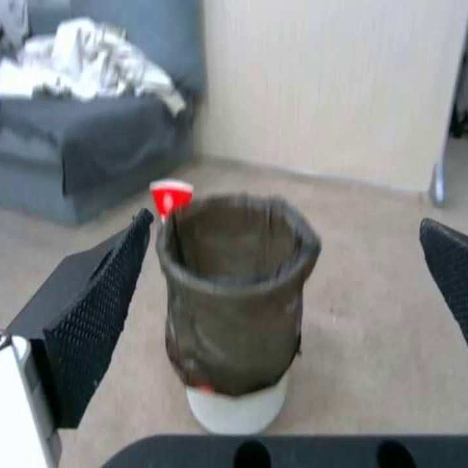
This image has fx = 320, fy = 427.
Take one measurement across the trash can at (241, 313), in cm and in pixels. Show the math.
Physical size: about 21.4 cm
Edges: (167, 321), (302, 307)
Apparent size = sqrt((302 - 167)^2 + (321 - 307)^2) = 136 px
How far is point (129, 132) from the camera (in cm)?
117.1
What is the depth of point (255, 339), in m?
0.465
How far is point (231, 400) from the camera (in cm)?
48.6
